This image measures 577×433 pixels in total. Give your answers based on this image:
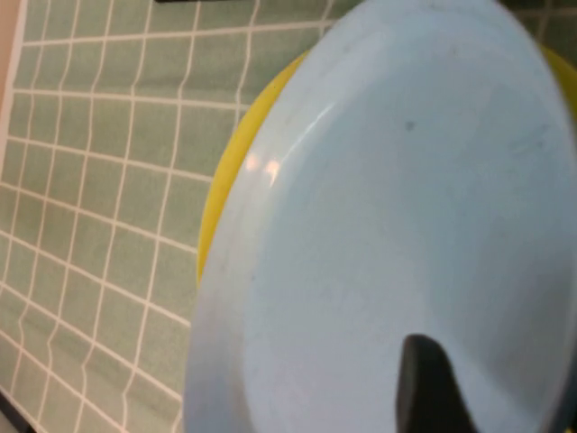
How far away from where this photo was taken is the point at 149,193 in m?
0.327

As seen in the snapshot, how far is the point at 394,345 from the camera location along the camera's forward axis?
0.632ft

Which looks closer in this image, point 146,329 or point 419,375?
point 419,375

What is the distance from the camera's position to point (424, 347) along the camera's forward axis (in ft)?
0.347

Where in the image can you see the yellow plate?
(233,171)

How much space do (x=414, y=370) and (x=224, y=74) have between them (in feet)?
0.724

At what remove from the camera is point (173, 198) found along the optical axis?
1.025ft

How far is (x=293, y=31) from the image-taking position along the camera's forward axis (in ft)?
0.837

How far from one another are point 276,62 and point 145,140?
10.7cm

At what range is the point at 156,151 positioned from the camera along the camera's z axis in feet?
1.056

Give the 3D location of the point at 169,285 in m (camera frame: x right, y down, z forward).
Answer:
(-0.065, 0.037, 0.317)

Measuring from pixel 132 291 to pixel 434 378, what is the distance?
273 mm

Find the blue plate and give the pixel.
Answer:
(379, 226)

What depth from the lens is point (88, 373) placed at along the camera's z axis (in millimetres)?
370

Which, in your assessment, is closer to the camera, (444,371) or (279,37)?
(444,371)

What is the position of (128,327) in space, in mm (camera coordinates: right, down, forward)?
(-95, 65, 342)

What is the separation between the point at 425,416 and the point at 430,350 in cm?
2.4

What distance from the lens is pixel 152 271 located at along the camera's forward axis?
0.325 meters

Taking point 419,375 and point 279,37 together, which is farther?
point 279,37
